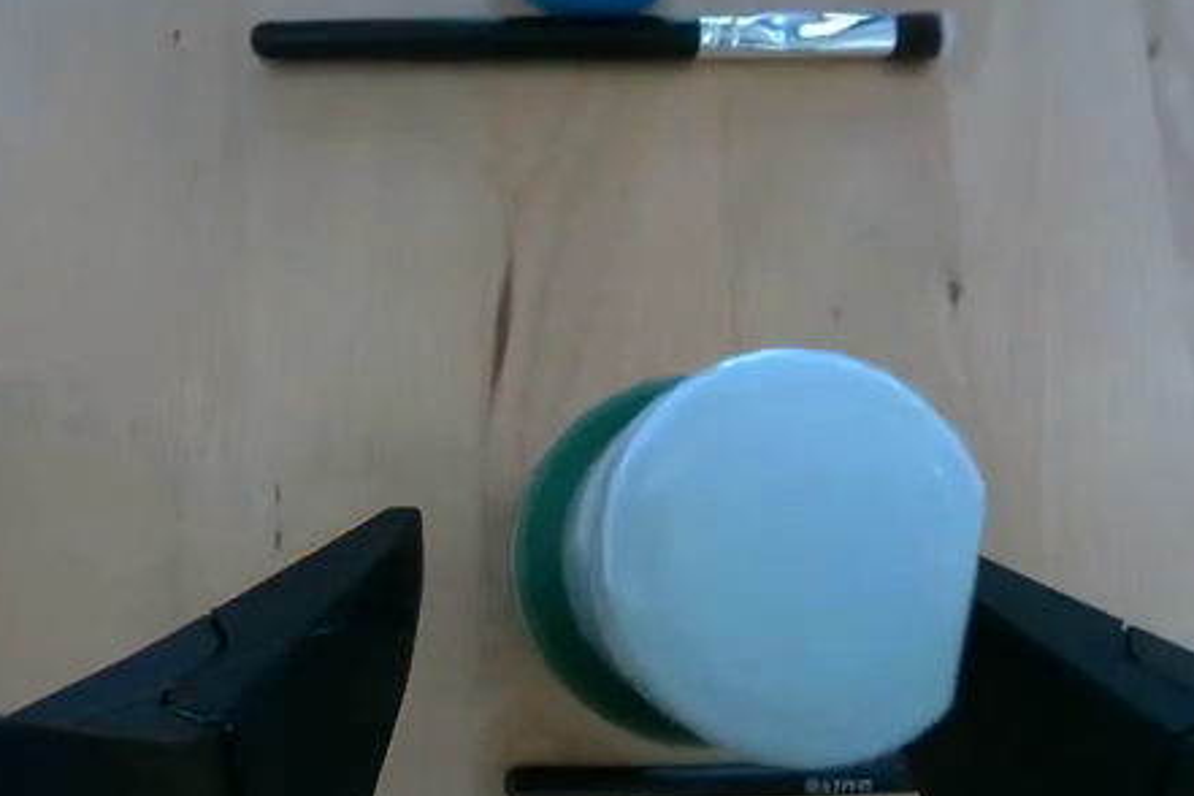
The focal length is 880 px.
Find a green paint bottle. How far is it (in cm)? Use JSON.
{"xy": [764, 564], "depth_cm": 5.6}
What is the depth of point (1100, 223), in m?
0.177
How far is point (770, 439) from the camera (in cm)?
5.8
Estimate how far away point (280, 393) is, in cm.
15.2
